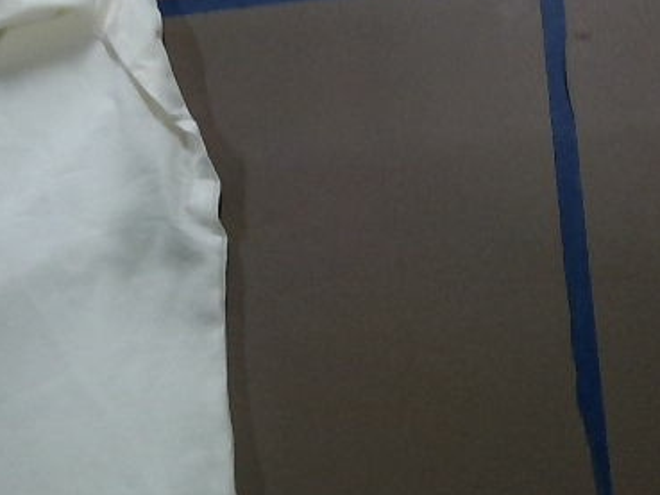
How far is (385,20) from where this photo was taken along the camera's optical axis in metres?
0.368

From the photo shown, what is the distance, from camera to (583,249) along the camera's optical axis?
0.338m

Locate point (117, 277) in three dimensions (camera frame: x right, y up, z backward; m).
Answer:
(-0.095, -0.013, -0.371)

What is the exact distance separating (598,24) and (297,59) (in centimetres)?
13.2

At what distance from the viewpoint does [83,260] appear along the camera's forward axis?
0.375 meters

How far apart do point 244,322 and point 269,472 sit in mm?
63

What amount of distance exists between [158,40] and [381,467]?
0.214 m

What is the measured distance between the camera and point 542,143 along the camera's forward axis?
0.347 meters

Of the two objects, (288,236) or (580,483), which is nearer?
(580,483)

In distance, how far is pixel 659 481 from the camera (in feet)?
1.051

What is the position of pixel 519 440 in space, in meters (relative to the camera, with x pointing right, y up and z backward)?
(0.075, -0.077, -0.332)

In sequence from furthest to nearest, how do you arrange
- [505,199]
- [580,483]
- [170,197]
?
[170,197] → [505,199] → [580,483]

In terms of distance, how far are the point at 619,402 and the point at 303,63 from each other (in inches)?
7.77

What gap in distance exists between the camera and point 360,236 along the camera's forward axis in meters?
0.356

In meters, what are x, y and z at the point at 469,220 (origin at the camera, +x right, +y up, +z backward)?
(0.059, 0.011, -0.348)

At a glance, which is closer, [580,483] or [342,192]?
[580,483]

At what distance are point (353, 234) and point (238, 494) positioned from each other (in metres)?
0.118

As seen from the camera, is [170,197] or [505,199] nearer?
[505,199]

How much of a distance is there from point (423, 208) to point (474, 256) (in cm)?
3.0

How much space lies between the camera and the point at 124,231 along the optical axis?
1.224 feet

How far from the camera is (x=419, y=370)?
1.126ft

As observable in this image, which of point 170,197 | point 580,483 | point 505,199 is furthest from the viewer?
point 170,197

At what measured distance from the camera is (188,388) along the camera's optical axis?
357 mm
